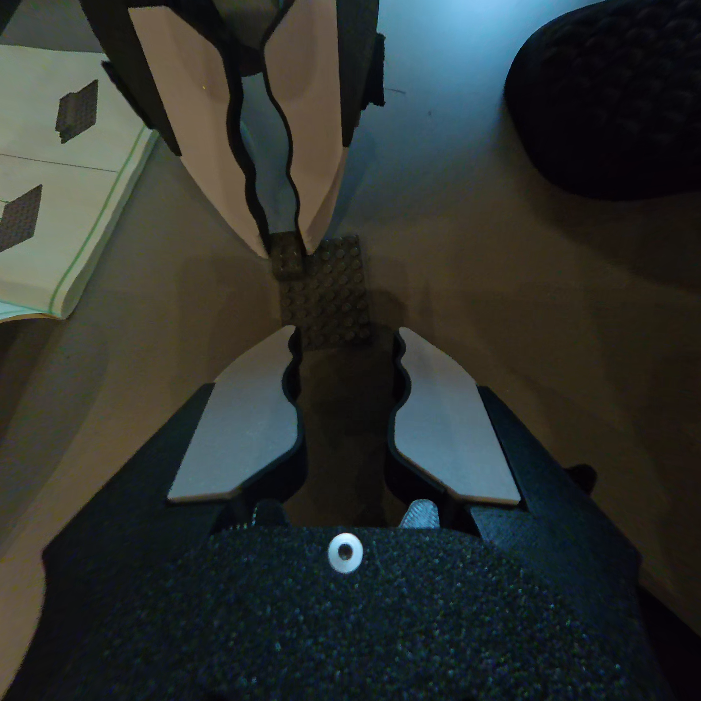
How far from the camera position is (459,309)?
6.20 inches

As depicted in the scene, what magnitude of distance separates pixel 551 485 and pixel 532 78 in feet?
0.735

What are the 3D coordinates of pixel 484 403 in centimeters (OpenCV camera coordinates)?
(3.9, 1.6, 8.6)

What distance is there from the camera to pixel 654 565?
0.406 ft

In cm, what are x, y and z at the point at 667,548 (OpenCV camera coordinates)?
(13.5, 8.4, 12.5)

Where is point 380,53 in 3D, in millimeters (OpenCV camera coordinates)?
(13, -122, 121)

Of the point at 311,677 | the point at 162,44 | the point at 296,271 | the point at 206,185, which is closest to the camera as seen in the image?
the point at 311,677

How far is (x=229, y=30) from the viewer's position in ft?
0.381

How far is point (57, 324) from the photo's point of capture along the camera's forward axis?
17.4 centimetres

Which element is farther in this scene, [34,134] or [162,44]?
[34,134]

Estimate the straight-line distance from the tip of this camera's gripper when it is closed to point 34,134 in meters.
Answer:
0.272

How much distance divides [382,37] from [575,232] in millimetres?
134

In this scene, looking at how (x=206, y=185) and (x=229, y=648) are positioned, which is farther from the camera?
(x=206, y=185)

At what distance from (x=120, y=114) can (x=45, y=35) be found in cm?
12.6

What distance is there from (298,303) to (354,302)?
31 millimetres

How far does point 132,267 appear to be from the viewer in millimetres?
179

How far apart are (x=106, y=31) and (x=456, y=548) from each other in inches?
6.96

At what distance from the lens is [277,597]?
44 mm

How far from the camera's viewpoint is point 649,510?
0.422ft

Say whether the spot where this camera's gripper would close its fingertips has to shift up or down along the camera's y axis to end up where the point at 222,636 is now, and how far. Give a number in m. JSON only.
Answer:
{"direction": "down", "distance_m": 0.048}

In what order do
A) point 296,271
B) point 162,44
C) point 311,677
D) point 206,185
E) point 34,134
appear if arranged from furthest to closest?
point 34,134 > point 296,271 > point 206,185 > point 162,44 > point 311,677

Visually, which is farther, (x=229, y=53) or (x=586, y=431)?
(x=586, y=431)

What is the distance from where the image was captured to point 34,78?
222 millimetres

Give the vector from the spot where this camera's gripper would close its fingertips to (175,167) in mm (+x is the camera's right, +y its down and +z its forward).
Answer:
(-115, -113, 51)

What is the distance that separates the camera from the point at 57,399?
0.163 metres

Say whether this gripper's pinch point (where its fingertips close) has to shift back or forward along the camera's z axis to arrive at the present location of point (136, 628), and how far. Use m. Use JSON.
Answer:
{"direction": "back", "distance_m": 0.103}

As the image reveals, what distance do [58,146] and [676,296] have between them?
0.388m
